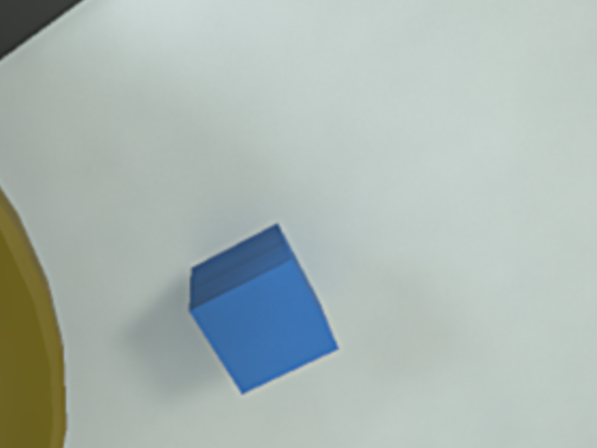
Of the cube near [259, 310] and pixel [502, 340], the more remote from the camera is pixel [502, 340].
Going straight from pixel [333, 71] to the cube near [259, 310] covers 6.4 cm.
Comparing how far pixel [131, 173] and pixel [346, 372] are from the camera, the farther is pixel [346, 372].
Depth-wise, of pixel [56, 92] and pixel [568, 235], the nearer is pixel [56, 92].
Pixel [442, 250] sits 18.5 cm from the camera.
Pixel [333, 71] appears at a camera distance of 16.4 cm.
